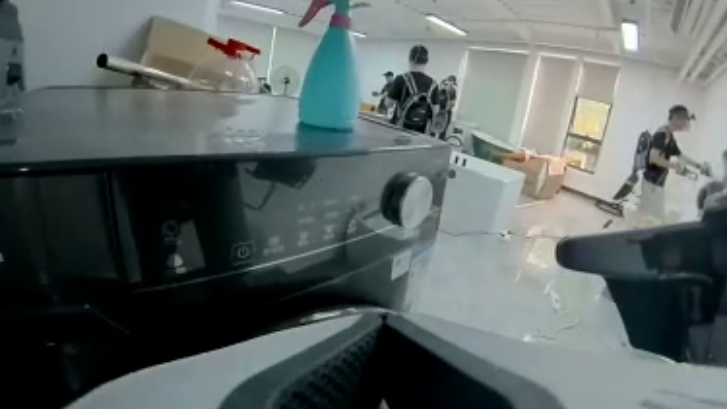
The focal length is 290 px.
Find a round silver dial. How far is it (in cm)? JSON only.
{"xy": [408, 198], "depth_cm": 32.3}
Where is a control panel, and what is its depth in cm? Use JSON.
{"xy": [177, 235], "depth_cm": 17.5}
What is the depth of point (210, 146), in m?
0.20
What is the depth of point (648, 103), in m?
3.84
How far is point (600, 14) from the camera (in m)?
3.22
